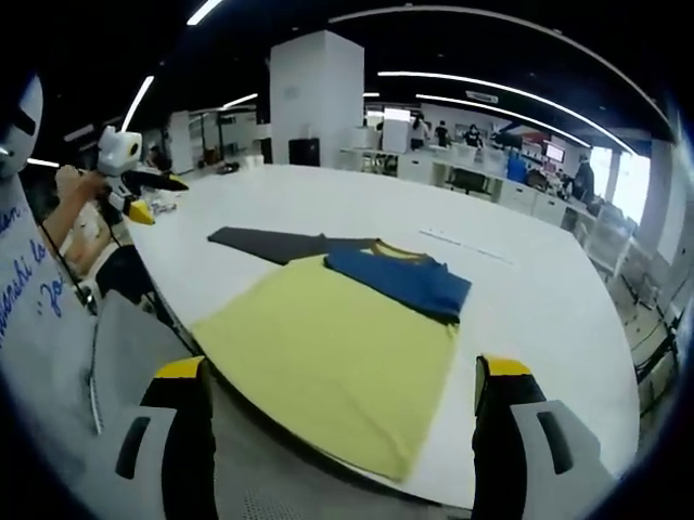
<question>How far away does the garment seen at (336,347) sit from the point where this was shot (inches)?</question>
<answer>11.9 inches</answer>
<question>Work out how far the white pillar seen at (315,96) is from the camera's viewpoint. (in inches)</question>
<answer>95.5 inches</answer>
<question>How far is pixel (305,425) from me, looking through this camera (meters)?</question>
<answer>0.206 meters</answer>
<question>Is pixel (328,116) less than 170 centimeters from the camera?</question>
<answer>no</answer>
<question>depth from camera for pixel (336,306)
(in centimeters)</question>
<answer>37.2 centimeters</answer>
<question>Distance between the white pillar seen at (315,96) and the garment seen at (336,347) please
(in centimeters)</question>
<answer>312.5 centimeters</answer>
